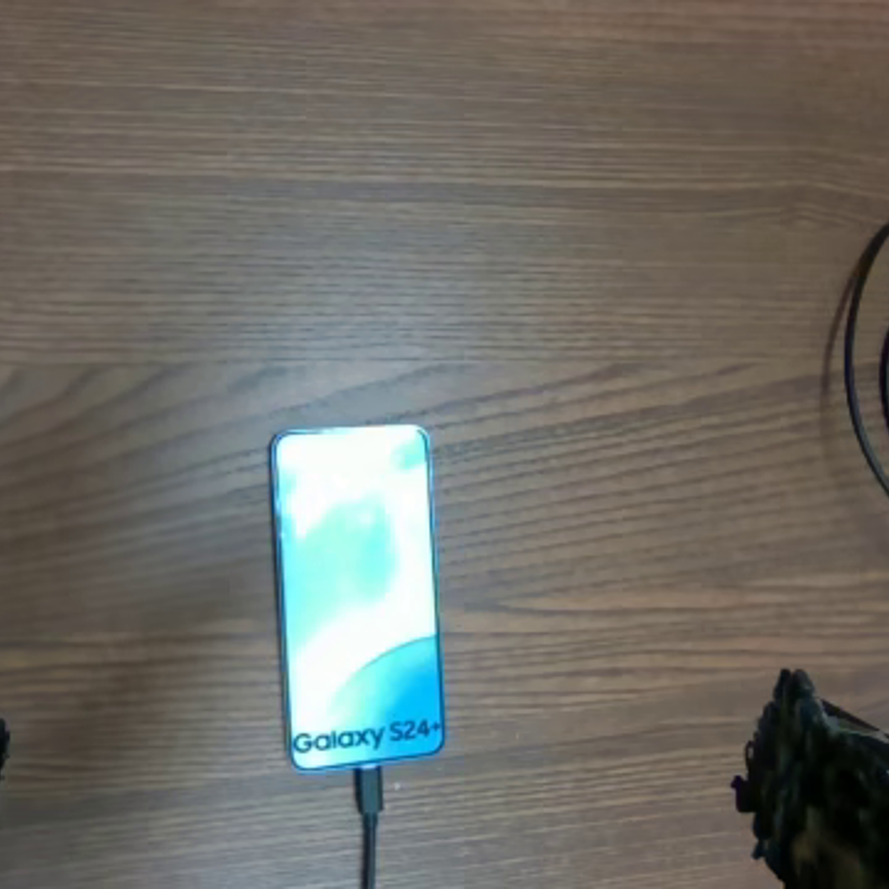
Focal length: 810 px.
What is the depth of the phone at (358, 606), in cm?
37.8
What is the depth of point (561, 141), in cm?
42.3
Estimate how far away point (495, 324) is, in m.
0.409
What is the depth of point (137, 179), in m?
0.373
